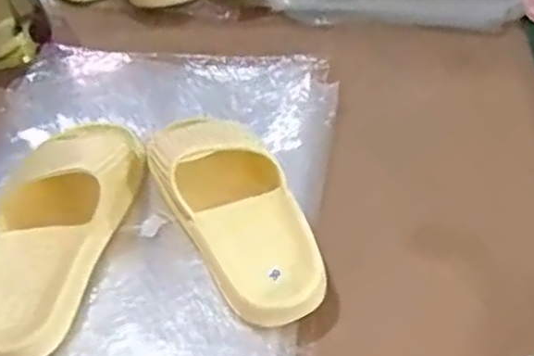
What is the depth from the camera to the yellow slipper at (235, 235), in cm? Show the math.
Edge pixels: (184, 120), (303, 319)
Actual span across the view ≈ 19.0 cm
Span in pixels = √((303 − 184)² + (319 − 120)²) = 232 px
Focal length ≈ 700 px
Depth = focal length × actual span / span in pixels = 700 × 19.0 / 232 = 57.3 cm
